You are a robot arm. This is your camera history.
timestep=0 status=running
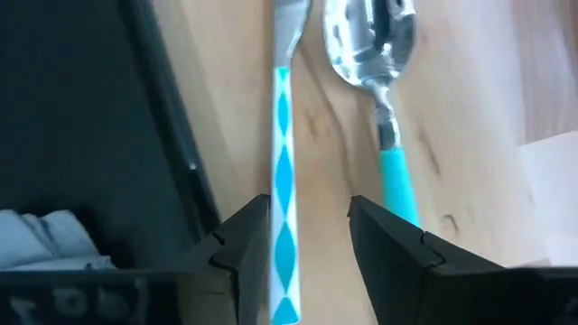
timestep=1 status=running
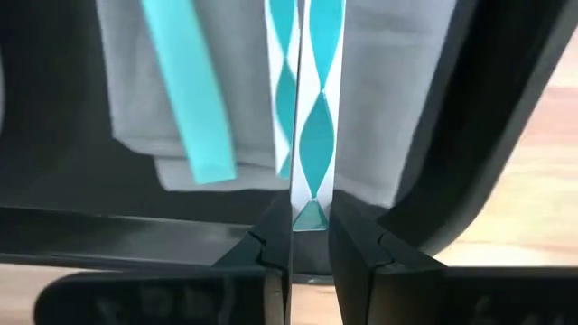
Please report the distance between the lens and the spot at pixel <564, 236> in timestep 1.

Estimated at 6.5 in.

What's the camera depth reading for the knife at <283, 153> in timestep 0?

Approximately 5.4 in.

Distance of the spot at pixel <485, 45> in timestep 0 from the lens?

Roughly 5.3 in.

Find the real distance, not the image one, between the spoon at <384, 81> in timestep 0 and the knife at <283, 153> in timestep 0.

~2.3 in

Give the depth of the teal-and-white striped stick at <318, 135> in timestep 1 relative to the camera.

It's 3.6 in away.

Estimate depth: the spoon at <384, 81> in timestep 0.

That's 5.3 in.

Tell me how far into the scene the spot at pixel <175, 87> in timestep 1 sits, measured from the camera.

Looks like 4.8 in.

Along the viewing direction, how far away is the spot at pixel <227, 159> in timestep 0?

It's 5.8 in away.

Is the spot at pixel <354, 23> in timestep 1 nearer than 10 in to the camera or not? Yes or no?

yes

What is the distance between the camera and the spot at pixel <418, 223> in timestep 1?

Somewhere near 5.9 in.

